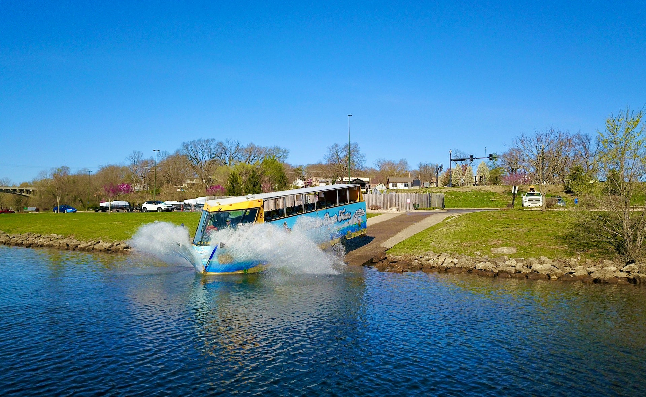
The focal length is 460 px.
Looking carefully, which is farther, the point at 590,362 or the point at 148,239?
the point at 148,239

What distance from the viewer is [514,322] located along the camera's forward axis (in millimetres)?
13438

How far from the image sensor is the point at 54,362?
33.9ft

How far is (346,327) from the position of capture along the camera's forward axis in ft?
42.7

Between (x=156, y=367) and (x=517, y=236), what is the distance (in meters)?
20.3

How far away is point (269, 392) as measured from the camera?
28.9ft

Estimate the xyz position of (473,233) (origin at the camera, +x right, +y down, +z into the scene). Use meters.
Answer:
(8.58, 1.98, 26.20)

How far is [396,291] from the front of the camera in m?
17.7

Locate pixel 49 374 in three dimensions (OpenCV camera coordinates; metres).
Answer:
(-5.73, 3.69, 9.67)

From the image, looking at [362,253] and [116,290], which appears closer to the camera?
[116,290]

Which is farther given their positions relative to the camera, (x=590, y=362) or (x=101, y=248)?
(x=101, y=248)

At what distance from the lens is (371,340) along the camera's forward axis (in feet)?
38.9

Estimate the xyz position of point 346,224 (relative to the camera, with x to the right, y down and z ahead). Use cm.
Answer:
(135, 146, 2622)

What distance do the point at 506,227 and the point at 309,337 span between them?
59.4 feet

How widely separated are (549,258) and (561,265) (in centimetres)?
92

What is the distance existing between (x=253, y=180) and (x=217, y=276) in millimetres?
35422

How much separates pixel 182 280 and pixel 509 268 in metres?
14.7

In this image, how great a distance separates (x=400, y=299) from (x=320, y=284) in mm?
3765

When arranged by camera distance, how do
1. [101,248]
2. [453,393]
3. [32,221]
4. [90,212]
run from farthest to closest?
[90,212] > [32,221] > [101,248] > [453,393]

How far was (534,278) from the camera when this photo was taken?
20.3m

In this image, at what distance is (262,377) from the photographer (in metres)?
9.54

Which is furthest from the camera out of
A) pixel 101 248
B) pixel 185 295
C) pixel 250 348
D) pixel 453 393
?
pixel 101 248

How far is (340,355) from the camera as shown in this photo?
10.8m
